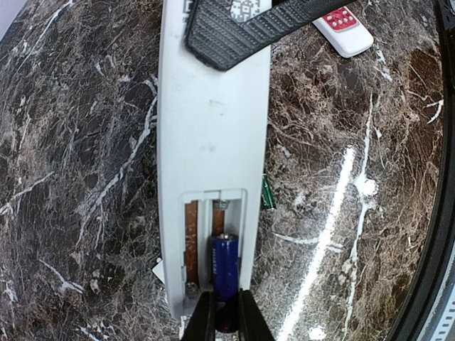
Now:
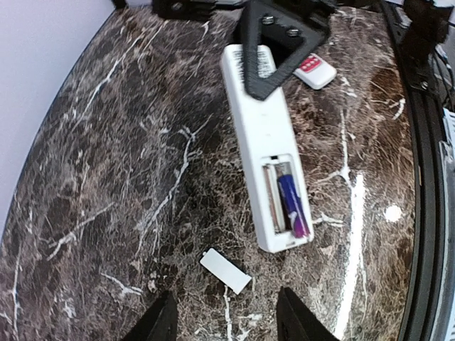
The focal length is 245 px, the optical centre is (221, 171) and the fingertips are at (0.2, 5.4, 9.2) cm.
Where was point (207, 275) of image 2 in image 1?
[160, 286]
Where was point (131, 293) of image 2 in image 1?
[71, 289]
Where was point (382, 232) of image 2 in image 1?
[383, 265]
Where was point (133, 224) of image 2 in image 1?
[74, 206]
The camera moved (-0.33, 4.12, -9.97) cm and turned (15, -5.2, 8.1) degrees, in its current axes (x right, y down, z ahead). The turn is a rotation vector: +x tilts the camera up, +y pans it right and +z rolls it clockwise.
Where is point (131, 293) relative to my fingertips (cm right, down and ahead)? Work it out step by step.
Match in image 1: (71, 289)
Lens distortion: too large to triangulate
Depth ≈ 28.4 cm
Right of the camera ≈ -12.1 cm
Down from the camera ≈ 16.3 cm
Offset = (right, down, depth) - fingertips = (-12.1, 16.3, 28.4) - (0.2, 5.4, 9.2) = (-12.3, 10.9, 19.2) cm
Between the fingers? no
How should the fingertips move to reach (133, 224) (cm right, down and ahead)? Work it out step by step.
Match in image 1: (74, 206)
Lens distortion: significant, but it mostly cancels in the depth
With the camera's turn undone = (74, 206) rotated by (-15, 5.2, -8.1) degrees = (103, 292)
Parallax in y = 292 - 224 = 68 px
Pixels from centre = 292 - 171 = 121 px
Depth = (focal length · move down - pixels from centre · move ahead) / parallax = (245 · 4.12 - 121 · (-9.97)) / 68 = (1009.4 - (-1206.37)) / 68 = 2215.77 / 68 = 32.6 cm
Right of the camera ≈ -12.5 cm
Down from the camera ≈ 7.6 cm
Offset = (right, down, depth) - fingertips = (-12.5, 7.6, 32.6) - (0.2, 5.4, 9.2) = (-12.7, 2.2, 23.4) cm
Between the fingers? no
